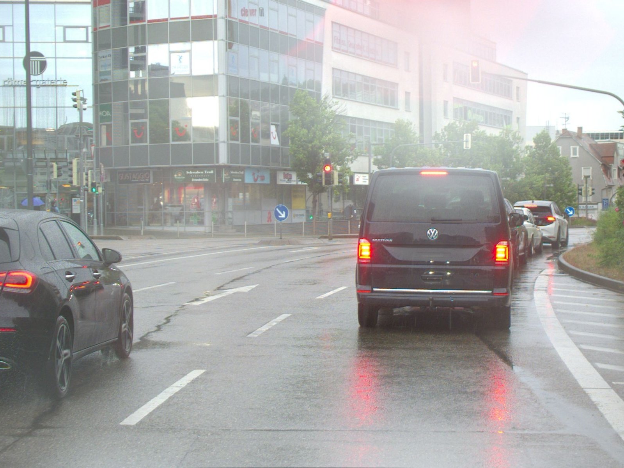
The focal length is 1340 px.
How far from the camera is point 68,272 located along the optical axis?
371 inches

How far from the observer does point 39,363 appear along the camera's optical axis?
9.35m

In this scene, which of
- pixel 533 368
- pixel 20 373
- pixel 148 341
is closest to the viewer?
pixel 20 373

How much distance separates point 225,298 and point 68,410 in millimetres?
10913

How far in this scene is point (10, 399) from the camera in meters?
9.32

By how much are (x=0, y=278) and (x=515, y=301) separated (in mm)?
7558

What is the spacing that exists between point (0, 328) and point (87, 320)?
59 centimetres

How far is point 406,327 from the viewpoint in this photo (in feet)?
52.1

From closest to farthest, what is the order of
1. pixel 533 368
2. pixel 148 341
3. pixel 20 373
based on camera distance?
1. pixel 20 373
2. pixel 533 368
3. pixel 148 341

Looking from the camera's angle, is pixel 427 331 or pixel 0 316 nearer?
pixel 0 316

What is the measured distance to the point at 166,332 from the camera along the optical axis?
15591 mm

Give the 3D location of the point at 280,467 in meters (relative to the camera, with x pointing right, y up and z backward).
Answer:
(-0.18, -1.37, -7.90)

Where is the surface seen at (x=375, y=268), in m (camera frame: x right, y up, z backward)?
(0.74, -0.40, -15.60)

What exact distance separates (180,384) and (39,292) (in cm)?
204

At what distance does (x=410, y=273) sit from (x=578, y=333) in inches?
83.3

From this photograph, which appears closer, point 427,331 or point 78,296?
point 78,296

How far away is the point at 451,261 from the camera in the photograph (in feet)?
50.7

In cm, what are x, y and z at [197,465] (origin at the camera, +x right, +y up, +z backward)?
(-67, -133, -775)

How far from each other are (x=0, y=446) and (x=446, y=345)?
7770 mm

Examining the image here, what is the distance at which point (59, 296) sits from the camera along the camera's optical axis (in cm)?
928

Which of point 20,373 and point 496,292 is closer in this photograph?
point 20,373

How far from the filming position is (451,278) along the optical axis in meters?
15.4

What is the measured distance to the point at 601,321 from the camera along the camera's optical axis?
17.5 meters
